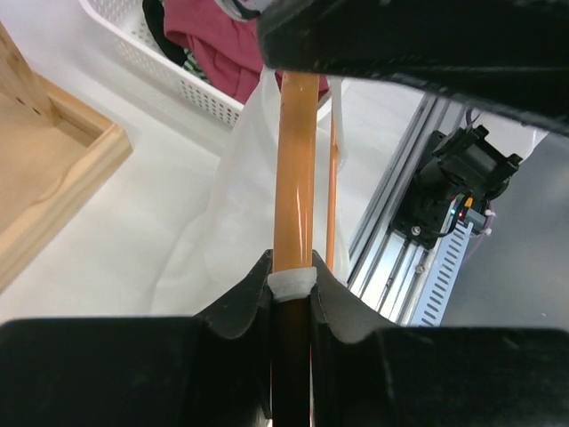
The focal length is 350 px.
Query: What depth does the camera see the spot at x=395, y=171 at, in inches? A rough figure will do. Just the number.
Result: 21
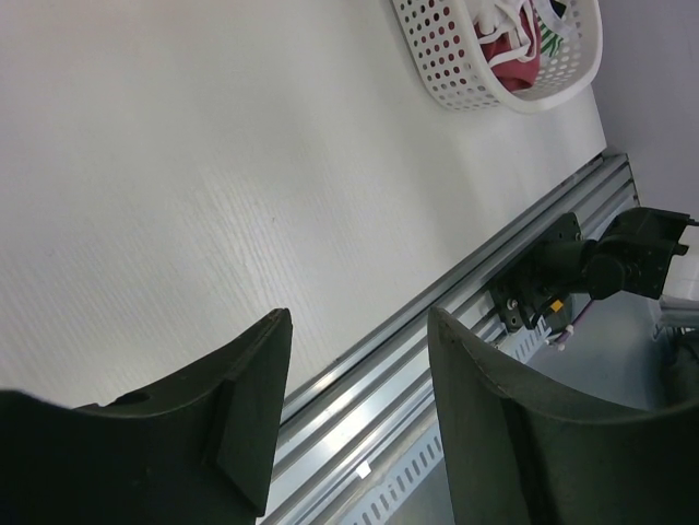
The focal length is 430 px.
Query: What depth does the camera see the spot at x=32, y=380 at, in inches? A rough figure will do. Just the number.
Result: 9
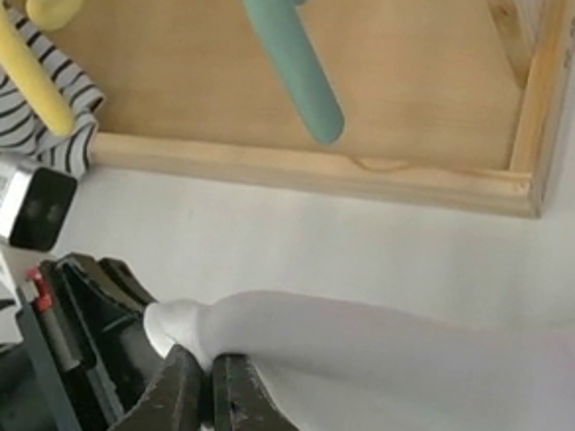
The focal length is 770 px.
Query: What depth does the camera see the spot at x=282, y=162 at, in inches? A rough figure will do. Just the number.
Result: 23
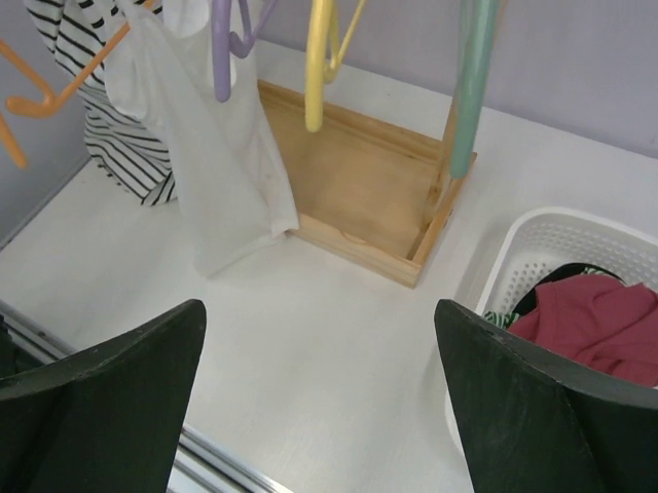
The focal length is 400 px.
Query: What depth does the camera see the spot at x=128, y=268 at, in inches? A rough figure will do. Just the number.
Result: 25
